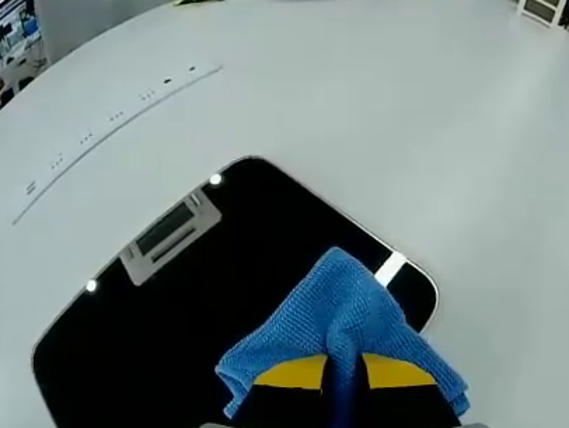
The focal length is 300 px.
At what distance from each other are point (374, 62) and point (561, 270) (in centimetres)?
28.6

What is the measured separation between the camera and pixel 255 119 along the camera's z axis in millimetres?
245

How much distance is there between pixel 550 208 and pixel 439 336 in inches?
6.09

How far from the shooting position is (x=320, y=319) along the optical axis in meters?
0.115

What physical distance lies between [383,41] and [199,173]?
31.0 cm

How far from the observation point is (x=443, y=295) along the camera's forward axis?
0.144 metres

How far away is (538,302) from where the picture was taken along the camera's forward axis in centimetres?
13.0

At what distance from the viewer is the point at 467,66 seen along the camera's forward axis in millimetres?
304

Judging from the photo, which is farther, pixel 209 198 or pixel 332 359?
pixel 209 198

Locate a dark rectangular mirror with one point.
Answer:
[173,303]

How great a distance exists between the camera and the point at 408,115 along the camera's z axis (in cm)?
23.7

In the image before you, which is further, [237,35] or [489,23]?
[489,23]

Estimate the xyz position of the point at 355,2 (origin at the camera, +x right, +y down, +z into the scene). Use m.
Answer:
(0.123, -0.435, 0.480)

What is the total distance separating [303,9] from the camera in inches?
17.64

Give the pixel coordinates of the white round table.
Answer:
(460, 149)

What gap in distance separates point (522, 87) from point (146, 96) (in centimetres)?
48.0

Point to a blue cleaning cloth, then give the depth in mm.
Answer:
(341, 310), 116 mm

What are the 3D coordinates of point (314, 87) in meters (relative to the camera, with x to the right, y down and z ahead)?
(0.026, -0.122, 0.269)

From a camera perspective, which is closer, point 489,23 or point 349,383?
point 349,383

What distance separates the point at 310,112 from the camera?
0.802ft
